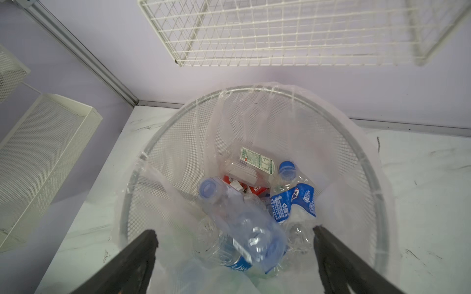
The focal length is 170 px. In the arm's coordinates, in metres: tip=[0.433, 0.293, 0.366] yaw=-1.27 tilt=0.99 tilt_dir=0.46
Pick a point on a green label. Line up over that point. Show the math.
Green label: pixel (262, 162)
Spot straight below the gripper: (265, 238)
Gap right in the image: about 0.015 m
Gap up in the image: about 0.121 m
Image right, in the arm's axes = (cos(yaw), sin(yaw)) = (cos(-1.27), sin(-1.27)) = (0.296, -0.955)
Image up, in the arm's axes = (-sin(yaw), cos(yaw)) = (0.955, 0.296)
Move = gap right * image right + gap up * image up = 0.015 * (0.296, -0.955) + 0.121 * (0.955, 0.296) = (0.120, 0.021) m
Goal = tip + move = (0.433, 0.293) + (0.120, 0.021) = (0.553, 0.314) m
Distance to move = sqrt(0.120^2 + 0.021^2) = 0.122 m
Lined up to begin with (within 0.02 m)? 0.122 >= 0.02, so no
